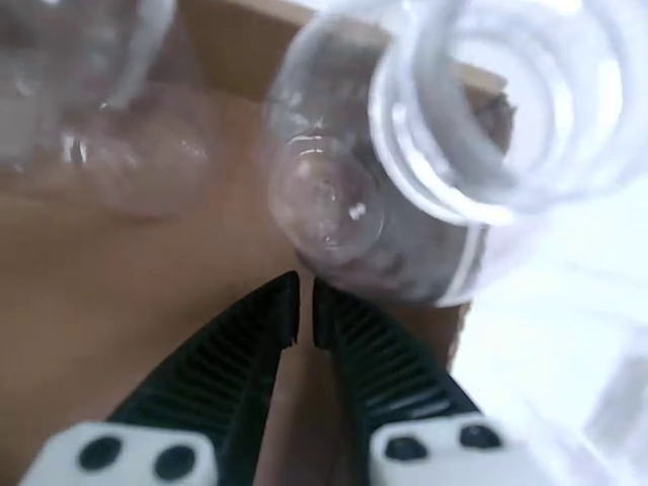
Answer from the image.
| estimated depth of the surface at [486, 458] | 7.4 centimetres. |
| d(the surface at [24, 55], the surface at [501, 323]) | 16.5 centimetres. |
| the surface at [501, 323] depth beyond the surface at [25, 403] | 2.4 centimetres. |
| the surface at [286, 369] z distance from camera | 14.8 centimetres. |
| the surface at [24, 55] depth estimate | 12.0 centimetres. |
| the surface at [258, 185] distance from lens | 14.9 centimetres. |
| depth of the surface at [281, 388] | 14.7 centimetres. |
